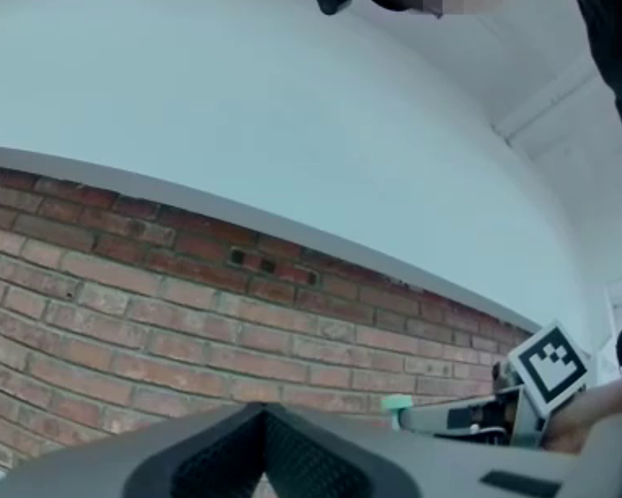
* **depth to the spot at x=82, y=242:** 399 millimeters
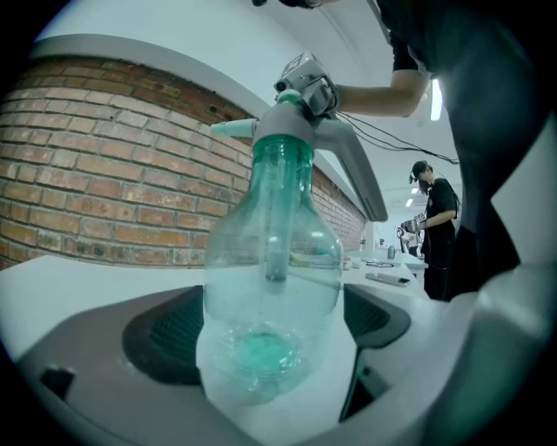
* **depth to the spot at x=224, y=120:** 449 millimeters
